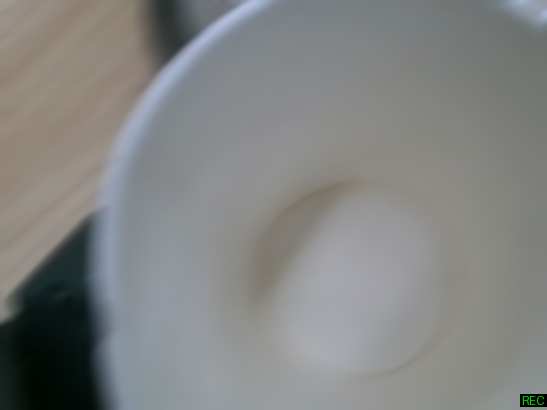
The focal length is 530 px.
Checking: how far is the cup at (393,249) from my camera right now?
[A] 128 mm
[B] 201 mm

[A]

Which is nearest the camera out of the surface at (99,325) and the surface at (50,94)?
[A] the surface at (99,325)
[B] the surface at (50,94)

[A]

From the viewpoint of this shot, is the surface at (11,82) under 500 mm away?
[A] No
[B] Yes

[B]

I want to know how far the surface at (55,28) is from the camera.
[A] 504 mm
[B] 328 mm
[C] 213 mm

[C]

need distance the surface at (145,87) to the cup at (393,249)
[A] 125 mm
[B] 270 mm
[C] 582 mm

[A]

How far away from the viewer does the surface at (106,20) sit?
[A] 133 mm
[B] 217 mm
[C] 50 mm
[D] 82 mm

[B]

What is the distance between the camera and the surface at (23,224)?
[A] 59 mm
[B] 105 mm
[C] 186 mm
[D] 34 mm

[C]

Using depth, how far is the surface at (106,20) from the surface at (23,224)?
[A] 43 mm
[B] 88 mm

[B]

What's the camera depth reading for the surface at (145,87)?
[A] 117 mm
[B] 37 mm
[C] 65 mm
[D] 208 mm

[D]

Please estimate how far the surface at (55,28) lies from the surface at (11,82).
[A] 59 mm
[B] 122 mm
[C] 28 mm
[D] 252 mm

[C]

